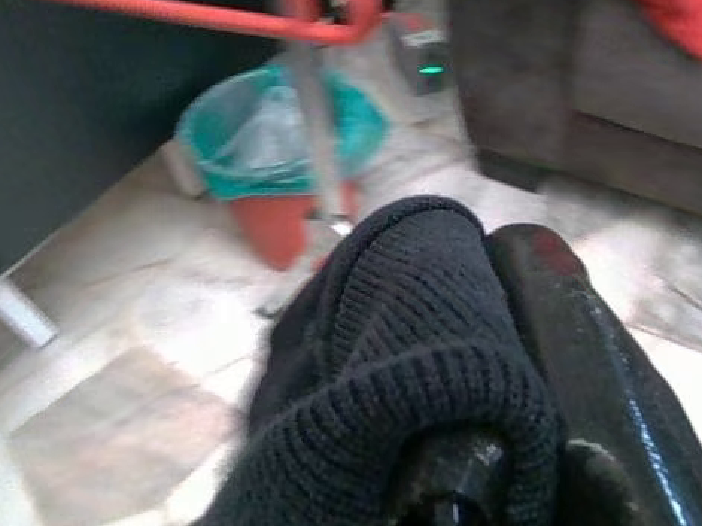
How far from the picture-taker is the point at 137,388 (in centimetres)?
94.1

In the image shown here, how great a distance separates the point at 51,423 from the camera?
3.026ft

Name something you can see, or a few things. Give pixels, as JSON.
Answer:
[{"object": "dark knit cloth", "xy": [398, 364]}]

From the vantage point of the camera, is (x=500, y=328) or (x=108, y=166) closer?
(x=500, y=328)

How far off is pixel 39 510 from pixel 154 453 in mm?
162

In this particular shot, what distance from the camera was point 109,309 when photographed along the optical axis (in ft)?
3.436

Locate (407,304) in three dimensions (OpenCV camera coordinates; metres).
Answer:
(0.006, 0.005, 0.067)

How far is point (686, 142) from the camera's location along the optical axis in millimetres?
805

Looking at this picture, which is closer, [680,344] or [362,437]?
[362,437]

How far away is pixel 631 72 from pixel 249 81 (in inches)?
22.25

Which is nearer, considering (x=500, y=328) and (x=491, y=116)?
(x=500, y=328)

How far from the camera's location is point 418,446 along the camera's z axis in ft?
0.191

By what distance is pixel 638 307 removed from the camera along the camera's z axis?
905mm

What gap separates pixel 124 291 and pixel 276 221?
1.088 ft

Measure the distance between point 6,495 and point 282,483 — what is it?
3.207 ft

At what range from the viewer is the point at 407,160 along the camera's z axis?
1190 millimetres

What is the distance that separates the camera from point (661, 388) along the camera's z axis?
6.4 cm

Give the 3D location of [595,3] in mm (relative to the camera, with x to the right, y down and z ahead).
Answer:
(314, -333, 763)
